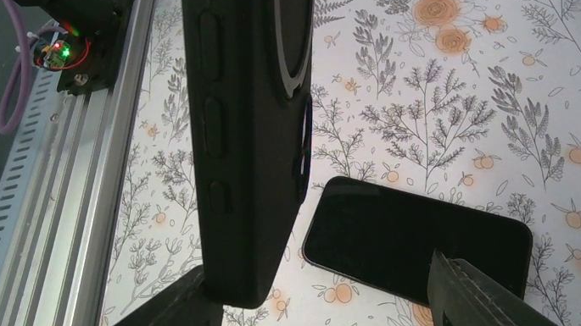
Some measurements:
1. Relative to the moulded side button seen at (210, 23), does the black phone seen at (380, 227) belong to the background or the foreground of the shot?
the background
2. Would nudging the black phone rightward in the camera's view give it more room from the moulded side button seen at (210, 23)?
yes
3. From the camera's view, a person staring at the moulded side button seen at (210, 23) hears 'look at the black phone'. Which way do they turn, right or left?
right
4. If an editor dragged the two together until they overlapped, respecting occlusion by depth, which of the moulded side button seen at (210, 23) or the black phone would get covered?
the black phone
